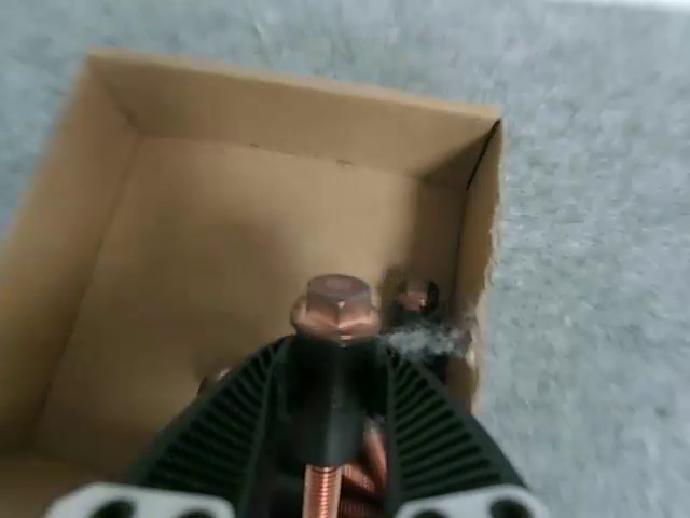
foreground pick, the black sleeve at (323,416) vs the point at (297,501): the black sleeve at (323,416)
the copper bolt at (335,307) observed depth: 4 inches
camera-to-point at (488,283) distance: 6 inches
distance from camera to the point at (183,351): 8 inches
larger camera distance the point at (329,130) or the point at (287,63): the point at (287,63)
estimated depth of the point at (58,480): 7 inches
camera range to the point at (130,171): 8 inches
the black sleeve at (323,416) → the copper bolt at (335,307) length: 1 inch
